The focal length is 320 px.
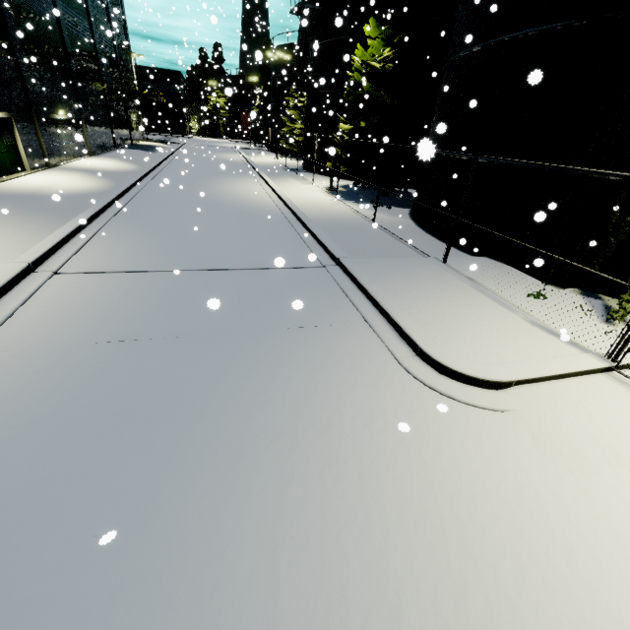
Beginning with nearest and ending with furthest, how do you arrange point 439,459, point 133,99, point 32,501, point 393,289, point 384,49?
point 32,501 < point 439,459 < point 393,289 < point 384,49 < point 133,99

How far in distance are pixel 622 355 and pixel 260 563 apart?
6.49m

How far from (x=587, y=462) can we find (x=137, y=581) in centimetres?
511

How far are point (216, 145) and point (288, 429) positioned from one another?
2310 inches

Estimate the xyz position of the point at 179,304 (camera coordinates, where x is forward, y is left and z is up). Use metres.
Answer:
(6.56, 2.82, 0.22)

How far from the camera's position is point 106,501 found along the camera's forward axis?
312cm

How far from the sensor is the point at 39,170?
17625 millimetres

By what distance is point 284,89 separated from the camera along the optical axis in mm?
41031

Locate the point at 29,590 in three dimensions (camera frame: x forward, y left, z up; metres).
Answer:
(2.50, 2.27, -2.19)

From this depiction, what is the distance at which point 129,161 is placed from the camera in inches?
1012

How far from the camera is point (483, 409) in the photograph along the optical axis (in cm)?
468

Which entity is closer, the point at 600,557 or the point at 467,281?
the point at 600,557

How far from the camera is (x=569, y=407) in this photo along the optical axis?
4.71 m

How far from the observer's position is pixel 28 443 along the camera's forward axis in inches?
141

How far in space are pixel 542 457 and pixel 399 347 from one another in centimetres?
252

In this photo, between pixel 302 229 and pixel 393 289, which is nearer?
pixel 393 289

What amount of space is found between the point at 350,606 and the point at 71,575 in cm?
232

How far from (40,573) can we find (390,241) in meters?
11.4

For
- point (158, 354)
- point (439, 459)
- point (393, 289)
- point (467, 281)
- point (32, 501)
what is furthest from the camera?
point (467, 281)

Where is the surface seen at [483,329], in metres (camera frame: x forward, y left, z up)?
(6.22, -3.33, -0.28)

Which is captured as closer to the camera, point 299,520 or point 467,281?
point 299,520

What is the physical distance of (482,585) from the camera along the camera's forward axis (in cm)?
279

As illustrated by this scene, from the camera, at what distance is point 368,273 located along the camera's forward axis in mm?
8273
